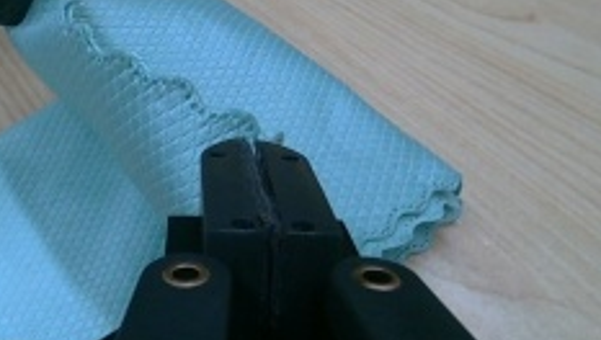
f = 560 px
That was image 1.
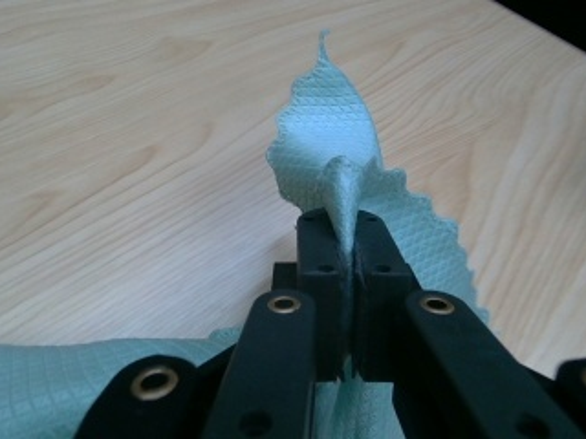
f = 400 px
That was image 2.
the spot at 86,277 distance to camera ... 5.8 inches
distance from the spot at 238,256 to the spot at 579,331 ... 6.1 inches
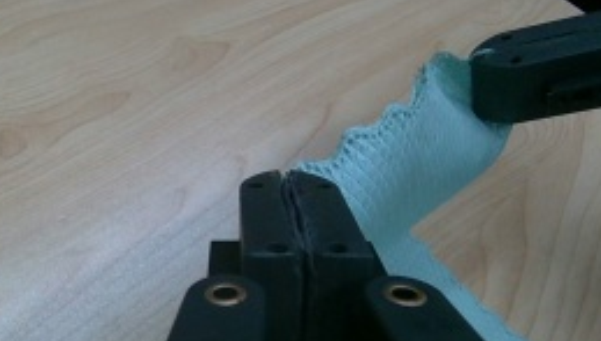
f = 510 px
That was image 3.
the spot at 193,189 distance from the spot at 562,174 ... 8.2 inches
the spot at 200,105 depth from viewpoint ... 9.4 inches
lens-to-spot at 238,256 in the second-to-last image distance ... 6.5 inches
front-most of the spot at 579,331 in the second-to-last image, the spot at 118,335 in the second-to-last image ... the spot at 118,335 in the second-to-last image
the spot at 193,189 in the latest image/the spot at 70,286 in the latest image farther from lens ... the spot at 193,189 in the latest image
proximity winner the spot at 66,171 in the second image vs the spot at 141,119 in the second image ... the spot at 66,171 in the second image
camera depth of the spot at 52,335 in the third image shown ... 6.2 inches
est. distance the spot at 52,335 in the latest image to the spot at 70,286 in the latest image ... 0.7 inches
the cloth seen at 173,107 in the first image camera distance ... 4.4 inches
